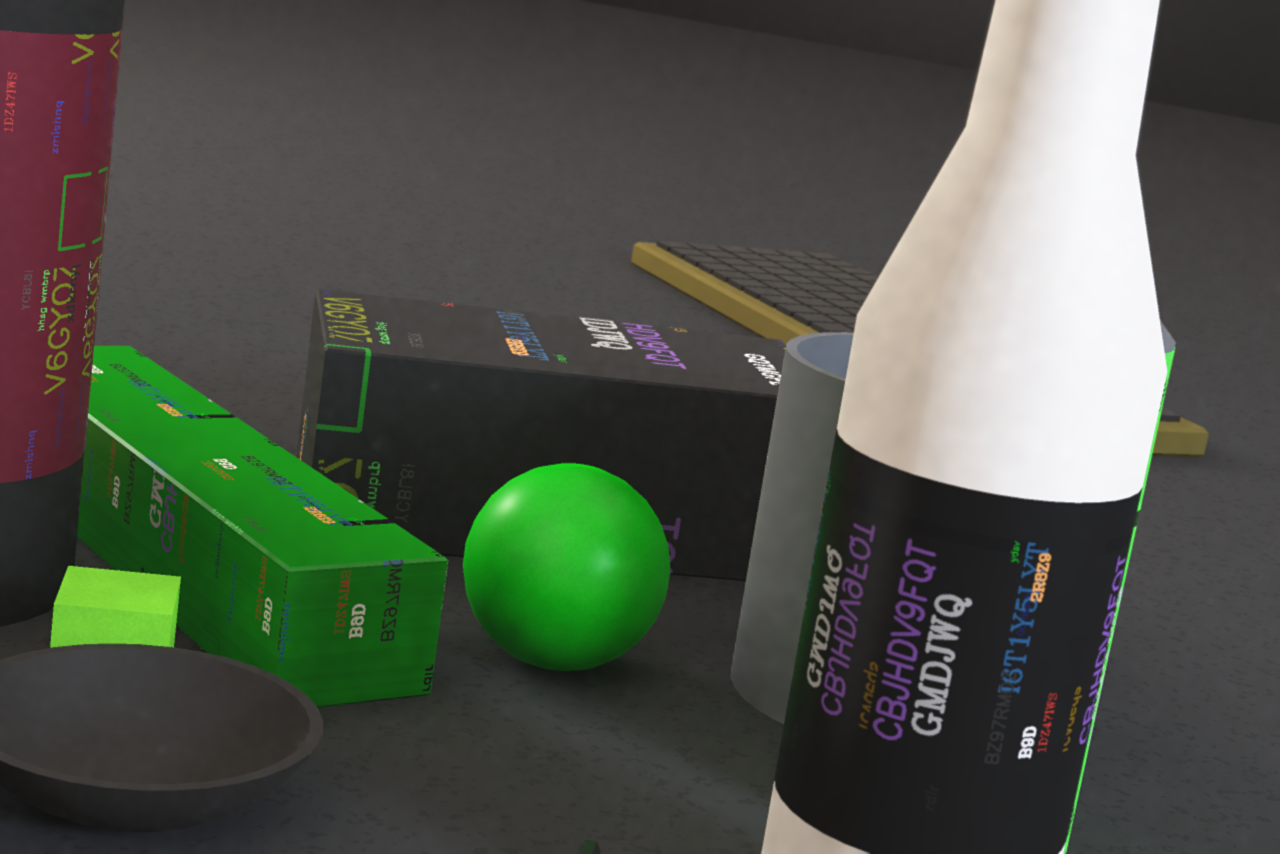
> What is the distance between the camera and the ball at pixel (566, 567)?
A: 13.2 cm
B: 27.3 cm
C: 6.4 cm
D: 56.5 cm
D
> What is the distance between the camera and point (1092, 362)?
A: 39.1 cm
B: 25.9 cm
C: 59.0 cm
A
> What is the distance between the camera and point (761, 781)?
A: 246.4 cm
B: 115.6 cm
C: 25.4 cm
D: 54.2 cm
D
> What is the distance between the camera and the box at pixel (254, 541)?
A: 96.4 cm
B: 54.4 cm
B
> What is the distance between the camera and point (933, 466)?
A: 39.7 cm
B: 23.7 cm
A
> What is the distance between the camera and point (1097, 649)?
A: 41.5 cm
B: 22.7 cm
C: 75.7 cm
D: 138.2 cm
A
